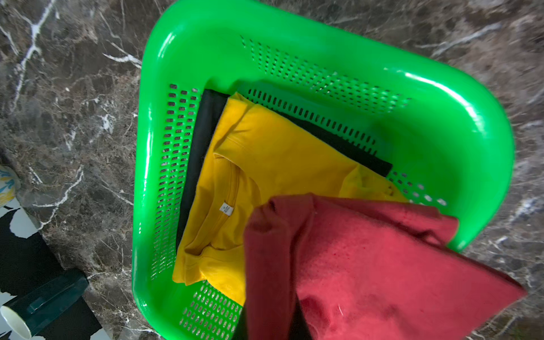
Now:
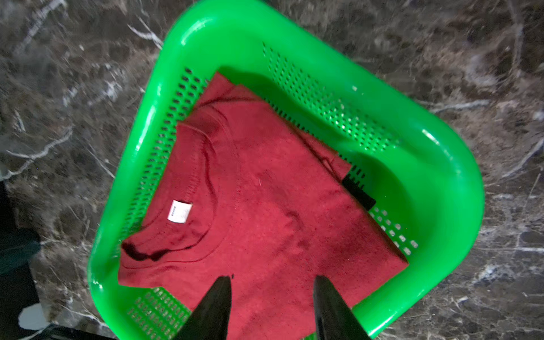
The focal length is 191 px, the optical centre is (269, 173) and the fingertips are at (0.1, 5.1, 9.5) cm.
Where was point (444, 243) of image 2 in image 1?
[473, 196]
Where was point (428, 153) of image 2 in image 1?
[441, 103]
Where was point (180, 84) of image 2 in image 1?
[169, 102]
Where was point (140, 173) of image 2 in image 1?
[155, 194]
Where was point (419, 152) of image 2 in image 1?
[431, 106]
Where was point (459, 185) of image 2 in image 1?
[480, 131]
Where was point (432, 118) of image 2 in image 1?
[439, 65]
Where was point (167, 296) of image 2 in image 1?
[209, 300]
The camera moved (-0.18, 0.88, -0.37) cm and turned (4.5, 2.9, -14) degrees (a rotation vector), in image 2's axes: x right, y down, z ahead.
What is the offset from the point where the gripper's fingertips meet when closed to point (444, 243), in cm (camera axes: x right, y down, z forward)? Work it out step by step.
Same point in image 1: (473, 196)
Lens distortion: small, but non-square pixels can throw off triangulation
Depth ~ 12.8 cm
Right of the camera ~ 11.8 cm
Down from the camera ~ 4.4 cm
From the fingertips = (right, down, depth) - fingertips = (11.8, 4.4, 12.8) - (0.1, 5.1, 9.5) = (11.7, -0.7, 3.3) cm
Between the fingers? no
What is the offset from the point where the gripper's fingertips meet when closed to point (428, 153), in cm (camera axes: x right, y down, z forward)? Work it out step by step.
Same point in image 1: (441, 103)
Lens distortion: small, but non-square pixels can throw off triangulation
Depth ~ 12.2 cm
Right of the camera = (x - centre x) * depth / focal length = (428 - 269) * 12.2 / 191 = 10.2 cm
Down from the camera = (y - centre y) * depth / focal length = (153 - 173) * 12.2 / 191 = -1.3 cm
From the fingertips = (right, down, depth) - fingertips = (10.2, -1.3, 12.2) - (0.1, 5.1, 9.5) = (10.1, -6.4, 2.7) cm
Between the fingers? no
